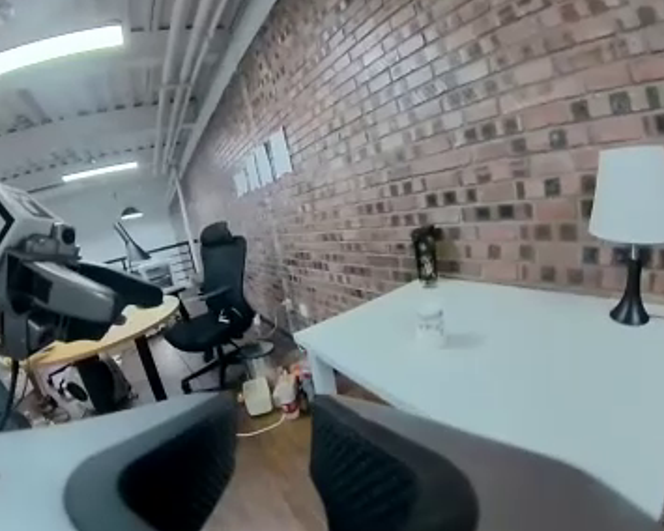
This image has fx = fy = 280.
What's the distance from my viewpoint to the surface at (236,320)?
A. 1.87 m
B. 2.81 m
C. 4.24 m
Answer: A. 1.87 m
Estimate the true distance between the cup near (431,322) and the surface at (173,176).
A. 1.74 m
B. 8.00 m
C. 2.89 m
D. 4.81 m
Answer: D. 4.81 m
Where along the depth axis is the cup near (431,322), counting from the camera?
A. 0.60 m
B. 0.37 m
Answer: A. 0.60 m
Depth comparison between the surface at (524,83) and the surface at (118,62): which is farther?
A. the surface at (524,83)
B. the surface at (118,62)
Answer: B. the surface at (118,62)
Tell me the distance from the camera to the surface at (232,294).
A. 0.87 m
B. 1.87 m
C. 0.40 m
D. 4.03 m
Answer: B. 1.87 m
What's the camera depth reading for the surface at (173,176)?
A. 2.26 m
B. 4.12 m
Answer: B. 4.12 m
